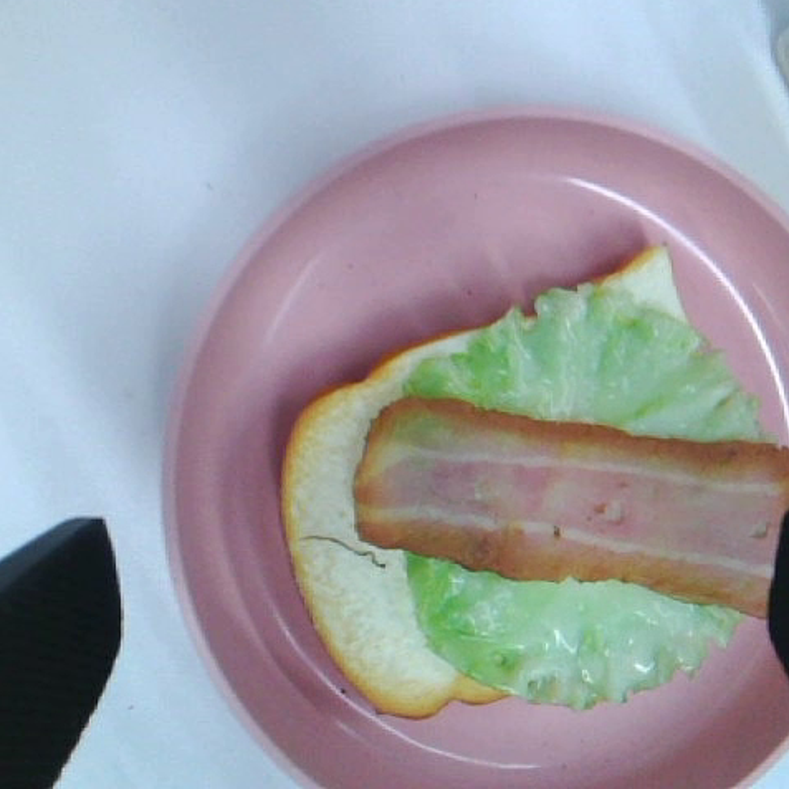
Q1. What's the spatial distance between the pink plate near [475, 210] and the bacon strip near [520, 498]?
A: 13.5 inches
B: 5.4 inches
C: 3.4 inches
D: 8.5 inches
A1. C

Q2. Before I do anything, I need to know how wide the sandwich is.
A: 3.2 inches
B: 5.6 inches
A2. B

